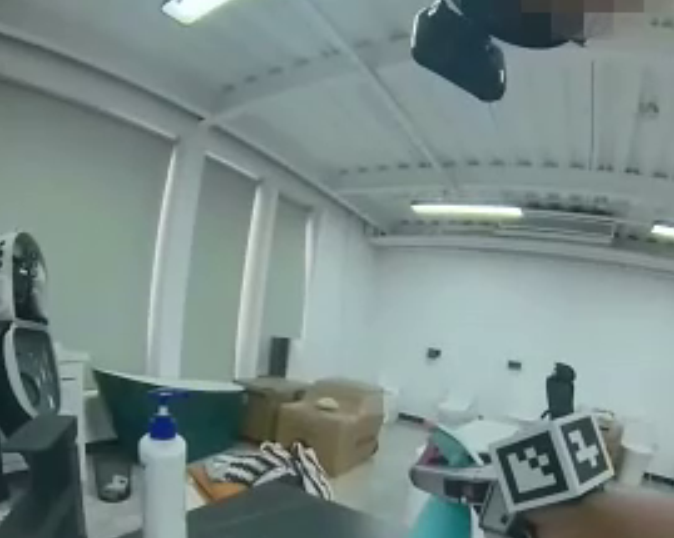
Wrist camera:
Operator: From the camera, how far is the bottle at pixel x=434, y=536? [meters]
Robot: Around 0.326 meters.
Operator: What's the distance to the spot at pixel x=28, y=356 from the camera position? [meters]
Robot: Around 1.323 meters.
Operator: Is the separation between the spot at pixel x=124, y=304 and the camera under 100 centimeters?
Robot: No.
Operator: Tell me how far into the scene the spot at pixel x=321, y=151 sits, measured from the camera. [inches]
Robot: Around 161.0 inches.
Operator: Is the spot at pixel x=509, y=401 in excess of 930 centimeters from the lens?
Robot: No.
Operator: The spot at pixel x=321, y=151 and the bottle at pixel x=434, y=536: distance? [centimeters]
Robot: Around 405.9 centimeters.
